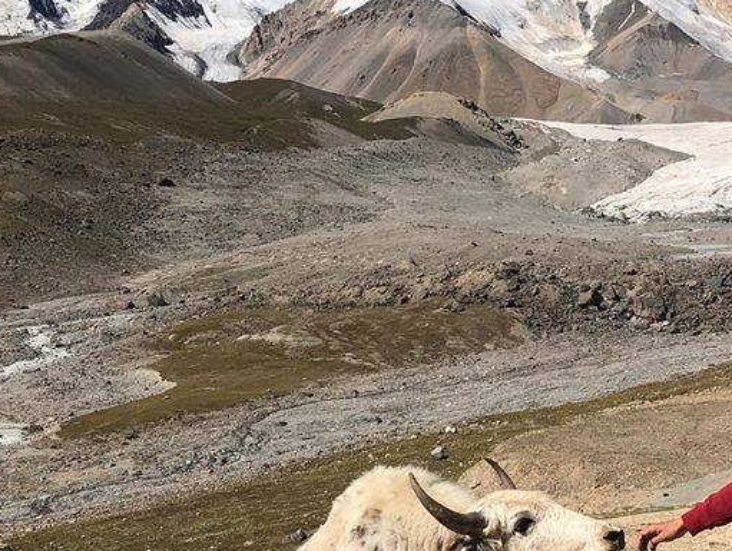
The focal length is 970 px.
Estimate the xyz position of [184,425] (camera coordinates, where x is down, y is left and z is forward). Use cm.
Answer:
(669, 791, 4320)

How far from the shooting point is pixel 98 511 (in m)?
31.6

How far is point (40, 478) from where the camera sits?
36719mm

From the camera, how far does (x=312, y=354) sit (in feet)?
188

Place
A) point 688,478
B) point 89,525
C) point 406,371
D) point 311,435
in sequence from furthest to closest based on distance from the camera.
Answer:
1. point 406,371
2. point 311,435
3. point 89,525
4. point 688,478

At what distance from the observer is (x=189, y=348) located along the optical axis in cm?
6037

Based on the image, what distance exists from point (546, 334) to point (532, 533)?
53.6 meters

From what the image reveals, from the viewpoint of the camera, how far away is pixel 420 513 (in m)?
6.92

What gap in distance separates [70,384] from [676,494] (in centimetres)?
3930

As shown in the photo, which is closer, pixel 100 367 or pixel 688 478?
pixel 688 478

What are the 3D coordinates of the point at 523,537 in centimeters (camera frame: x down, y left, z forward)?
(186, -111, 662)

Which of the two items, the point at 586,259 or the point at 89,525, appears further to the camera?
the point at 586,259

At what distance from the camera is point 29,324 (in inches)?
2734

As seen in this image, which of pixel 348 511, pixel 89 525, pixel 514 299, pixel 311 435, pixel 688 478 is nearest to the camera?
pixel 348 511

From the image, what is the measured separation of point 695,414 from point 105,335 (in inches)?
1786

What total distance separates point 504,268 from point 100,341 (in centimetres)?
2717

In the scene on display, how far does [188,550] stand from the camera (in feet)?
72.9

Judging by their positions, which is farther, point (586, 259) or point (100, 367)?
point (586, 259)

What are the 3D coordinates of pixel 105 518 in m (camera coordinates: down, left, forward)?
(7.50, 7.91, 30.03)

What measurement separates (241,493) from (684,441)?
1398 centimetres

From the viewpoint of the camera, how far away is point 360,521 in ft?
22.9

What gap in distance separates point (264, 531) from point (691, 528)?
18250 mm

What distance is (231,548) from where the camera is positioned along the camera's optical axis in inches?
844
